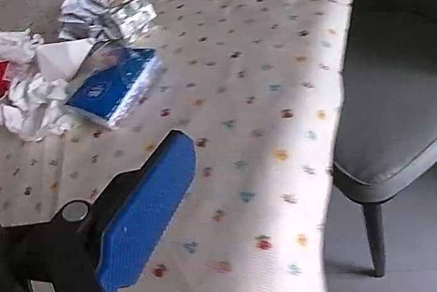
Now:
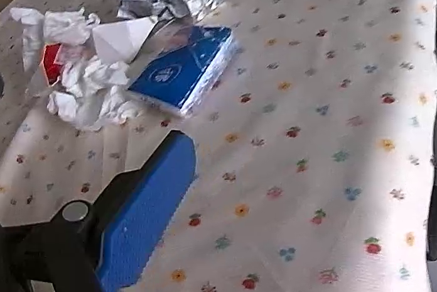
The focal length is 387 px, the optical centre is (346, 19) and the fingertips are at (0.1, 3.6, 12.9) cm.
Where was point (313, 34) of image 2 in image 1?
[228, 55]
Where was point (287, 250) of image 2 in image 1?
[190, 244]
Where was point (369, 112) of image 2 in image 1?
[269, 125]
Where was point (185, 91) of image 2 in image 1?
[112, 105]
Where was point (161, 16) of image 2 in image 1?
[98, 38]
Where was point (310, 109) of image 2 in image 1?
[219, 123]
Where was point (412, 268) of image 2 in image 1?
[303, 266]
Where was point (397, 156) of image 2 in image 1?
[291, 165]
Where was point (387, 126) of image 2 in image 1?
[283, 138]
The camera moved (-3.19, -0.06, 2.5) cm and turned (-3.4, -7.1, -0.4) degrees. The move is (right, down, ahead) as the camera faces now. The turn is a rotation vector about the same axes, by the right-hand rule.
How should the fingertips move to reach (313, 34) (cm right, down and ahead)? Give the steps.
Same point in image 1: (228, 55)
Lens distortion: too large to triangulate
Depth by eye: about 28.0 cm
Right of the camera = (x - centre x) * depth / focal length = (313 - 346) * 28.0 / 387 = -2.4 cm
Down from the camera = (y - centre y) * depth / focal length = (34 - 19) * 28.0 / 387 = 1.1 cm
Offset = (right, down, depth) - fingertips = (-2.4, 1.1, 28.0) - (0.1, 3.6, 12.9) = (-2.5, -2.5, 15.1) cm
Between the fingers? no
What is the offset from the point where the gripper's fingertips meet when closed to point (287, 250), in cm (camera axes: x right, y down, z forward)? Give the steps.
Same point in image 1: (190, 244)
Lens distortion: too large to triangulate
Depth by eye: about 14.9 cm
Right of the camera: about -2.6 cm
Down from the camera: about 10.3 cm
Offset = (right, down, depth) - fingertips = (-2.6, 10.3, 14.9) - (0.1, 3.6, 12.9) = (-2.7, 6.7, 2.0) cm
Between the fingers? no
